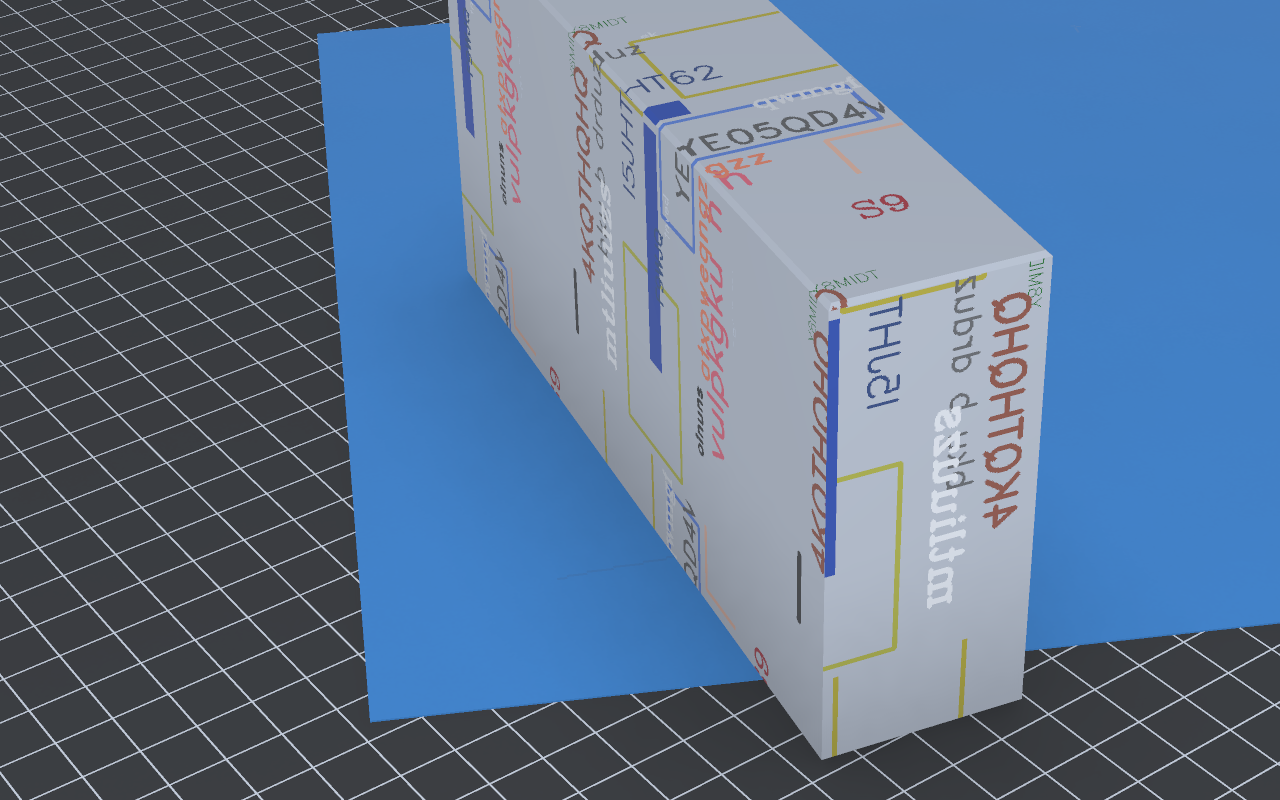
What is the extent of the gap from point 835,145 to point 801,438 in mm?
49

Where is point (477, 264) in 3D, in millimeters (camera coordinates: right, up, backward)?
(-33, 28, -535)

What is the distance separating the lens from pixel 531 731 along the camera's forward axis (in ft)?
1.387

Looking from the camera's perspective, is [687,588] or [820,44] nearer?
[687,588]

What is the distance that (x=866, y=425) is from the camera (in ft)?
1.250

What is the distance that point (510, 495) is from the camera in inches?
18.79

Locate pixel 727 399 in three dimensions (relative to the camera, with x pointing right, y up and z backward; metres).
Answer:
(0.014, 0.000, -0.415)

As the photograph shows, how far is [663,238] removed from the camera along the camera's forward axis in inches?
16.73

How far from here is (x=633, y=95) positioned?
42.4cm

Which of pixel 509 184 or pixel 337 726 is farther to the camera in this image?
pixel 509 184

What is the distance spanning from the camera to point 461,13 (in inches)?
19.80

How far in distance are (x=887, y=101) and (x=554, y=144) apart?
0.157 meters

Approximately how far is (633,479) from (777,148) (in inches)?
3.41

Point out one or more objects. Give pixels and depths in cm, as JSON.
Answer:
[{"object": "box", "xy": [771, 338], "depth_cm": 39.0}]

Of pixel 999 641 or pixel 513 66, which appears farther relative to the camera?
pixel 513 66

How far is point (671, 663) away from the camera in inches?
17.15

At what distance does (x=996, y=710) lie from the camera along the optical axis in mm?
424

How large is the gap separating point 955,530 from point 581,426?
112mm
